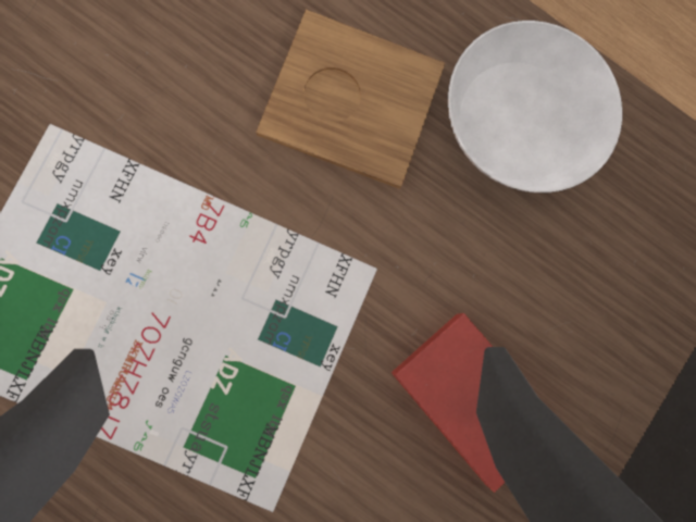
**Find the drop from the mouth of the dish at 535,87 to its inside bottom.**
3.3 cm

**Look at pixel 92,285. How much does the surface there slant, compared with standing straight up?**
90°

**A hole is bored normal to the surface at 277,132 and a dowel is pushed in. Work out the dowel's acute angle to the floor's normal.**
1°

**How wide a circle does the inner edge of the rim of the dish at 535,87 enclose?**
14.5 cm

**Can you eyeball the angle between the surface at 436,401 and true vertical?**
90°

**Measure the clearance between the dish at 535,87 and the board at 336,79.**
1.7 cm

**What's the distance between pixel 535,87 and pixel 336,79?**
18.0 cm

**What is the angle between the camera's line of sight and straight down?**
8°

